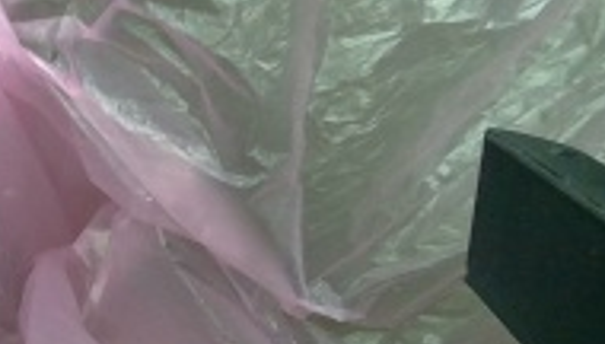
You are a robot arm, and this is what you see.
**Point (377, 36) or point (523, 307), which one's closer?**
point (523, 307)

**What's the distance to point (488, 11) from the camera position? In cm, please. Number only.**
13.9

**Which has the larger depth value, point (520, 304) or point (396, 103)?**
point (396, 103)

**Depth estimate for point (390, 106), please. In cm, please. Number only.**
14.2

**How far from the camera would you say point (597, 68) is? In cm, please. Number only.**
14.2

